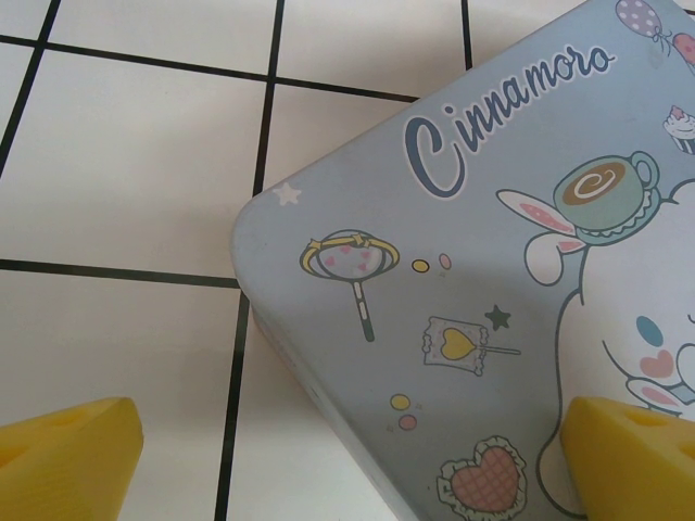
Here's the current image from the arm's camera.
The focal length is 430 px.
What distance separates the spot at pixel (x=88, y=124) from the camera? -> 176 mm
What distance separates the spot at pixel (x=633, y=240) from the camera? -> 111 mm
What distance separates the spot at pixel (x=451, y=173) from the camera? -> 107 mm
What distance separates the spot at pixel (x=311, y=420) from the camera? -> 155 mm
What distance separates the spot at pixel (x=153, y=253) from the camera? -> 164 mm
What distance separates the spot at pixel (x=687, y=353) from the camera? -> 103 mm
